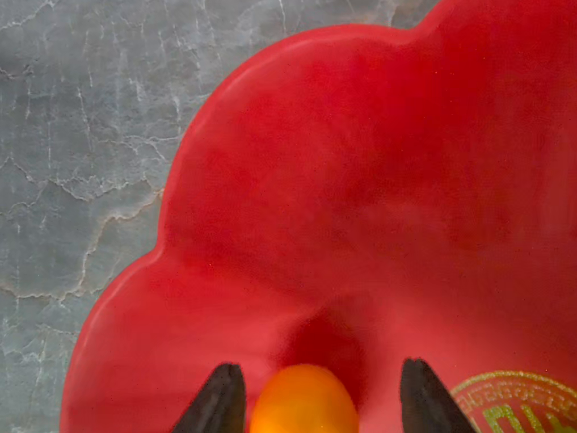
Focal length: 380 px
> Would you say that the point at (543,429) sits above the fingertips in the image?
No.
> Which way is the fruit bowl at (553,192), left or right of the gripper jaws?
Relative to my fingers, the fruit bowl is on my right.
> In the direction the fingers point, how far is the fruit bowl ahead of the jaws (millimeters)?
Moving straight along its axis, the tool tip reaches the level of the fruit bowl after 28 mm.
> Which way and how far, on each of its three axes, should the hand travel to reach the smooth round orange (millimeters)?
In gripper coordinates, the offset from the fingertips to the smooth round orange is 3 mm to the left, 22 mm down and 3 mm forward.
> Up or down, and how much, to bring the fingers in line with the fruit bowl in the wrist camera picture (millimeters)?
To bring the jaws onto the fruit bowl vertically in the wrist view, the gripper should travel 33 mm up.
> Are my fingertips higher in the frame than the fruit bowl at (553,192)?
No.
